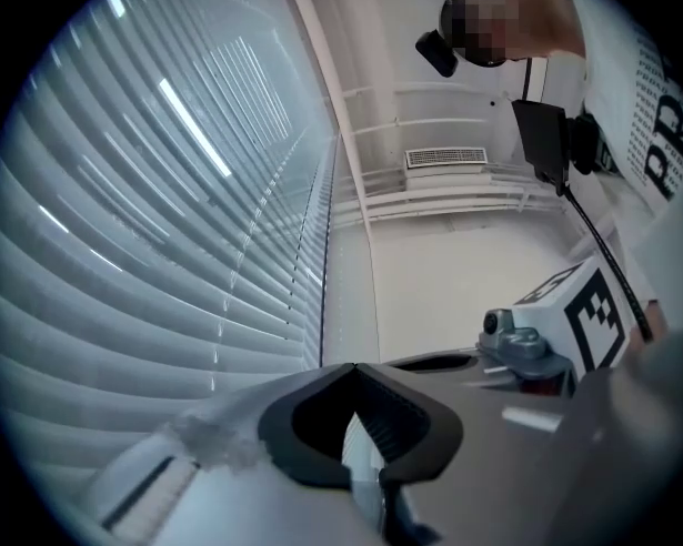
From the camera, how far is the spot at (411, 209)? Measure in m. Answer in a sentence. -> The distance between the lens and the spot at (411, 209) is 1.54 m.
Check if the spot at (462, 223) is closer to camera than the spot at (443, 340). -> No
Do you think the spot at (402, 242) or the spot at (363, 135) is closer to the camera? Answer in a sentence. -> Of the spot at (402, 242) and the spot at (363, 135), the shallower in depth is the spot at (363, 135).
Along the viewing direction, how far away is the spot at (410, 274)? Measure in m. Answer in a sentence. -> The z-distance from the camera to the spot at (410, 274) is 1.60 m.
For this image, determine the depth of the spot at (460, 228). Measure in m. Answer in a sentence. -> From the lens, the spot at (460, 228) is about 1.72 m away.
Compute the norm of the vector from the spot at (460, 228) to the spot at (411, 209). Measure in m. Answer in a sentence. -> The actual distance between the spot at (460, 228) and the spot at (411, 209) is close to 0.76 m.
